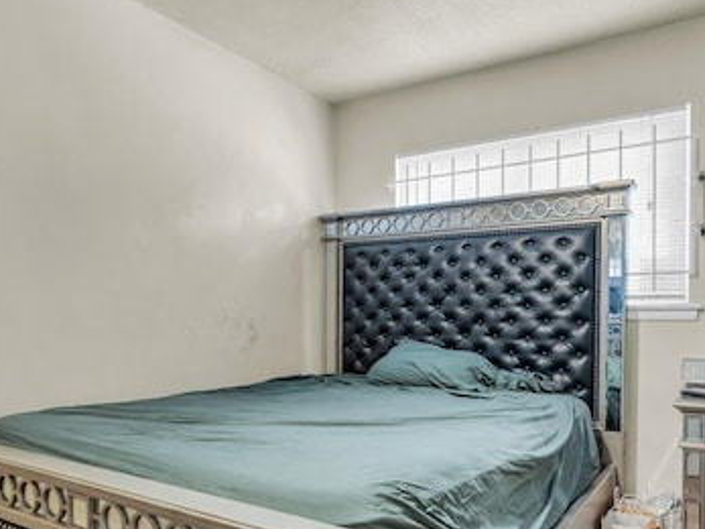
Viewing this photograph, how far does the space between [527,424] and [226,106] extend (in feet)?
7.43

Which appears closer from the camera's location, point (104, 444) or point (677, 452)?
point (104, 444)

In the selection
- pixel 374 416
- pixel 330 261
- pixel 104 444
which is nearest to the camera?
pixel 104 444

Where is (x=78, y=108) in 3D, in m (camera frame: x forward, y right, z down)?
(2.52, -1.15, -0.64)

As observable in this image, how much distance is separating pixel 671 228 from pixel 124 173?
2.63 meters

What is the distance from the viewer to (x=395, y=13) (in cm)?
290

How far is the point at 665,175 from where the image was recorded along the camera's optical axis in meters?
3.00

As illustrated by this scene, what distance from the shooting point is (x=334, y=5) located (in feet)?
9.32

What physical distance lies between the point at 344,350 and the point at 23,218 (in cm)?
197

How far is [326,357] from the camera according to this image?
3749mm

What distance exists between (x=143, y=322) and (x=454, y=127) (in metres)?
2.12

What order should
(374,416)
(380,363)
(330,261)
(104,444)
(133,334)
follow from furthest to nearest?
(330,261)
(380,363)
(133,334)
(374,416)
(104,444)

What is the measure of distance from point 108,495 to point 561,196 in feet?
8.42

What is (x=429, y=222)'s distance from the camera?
3462mm

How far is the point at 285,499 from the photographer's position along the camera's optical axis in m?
1.17

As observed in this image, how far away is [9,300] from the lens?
2.20m

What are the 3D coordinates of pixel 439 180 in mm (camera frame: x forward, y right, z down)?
(3728, 540, -507)

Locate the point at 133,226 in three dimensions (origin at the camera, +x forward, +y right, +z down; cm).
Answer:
(269, -100, -16)

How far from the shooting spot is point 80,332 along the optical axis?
95.5 inches

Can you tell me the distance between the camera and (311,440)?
1.68 metres

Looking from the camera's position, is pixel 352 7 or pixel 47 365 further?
pixel 352 7

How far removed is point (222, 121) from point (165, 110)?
377 millimetres

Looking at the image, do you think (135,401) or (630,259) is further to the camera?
(630,259)
